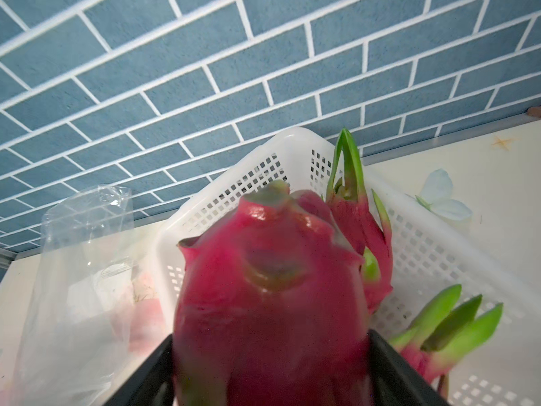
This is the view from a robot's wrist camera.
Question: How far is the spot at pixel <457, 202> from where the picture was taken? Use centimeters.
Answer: 32.1 cm

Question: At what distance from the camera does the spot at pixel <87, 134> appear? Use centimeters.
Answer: 34.3 cm

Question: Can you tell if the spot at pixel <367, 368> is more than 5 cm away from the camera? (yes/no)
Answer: yes

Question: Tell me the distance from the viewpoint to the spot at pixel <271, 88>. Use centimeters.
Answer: 30.9 cm

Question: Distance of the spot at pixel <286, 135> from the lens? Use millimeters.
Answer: 320 mm

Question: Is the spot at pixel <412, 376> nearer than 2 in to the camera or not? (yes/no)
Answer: no

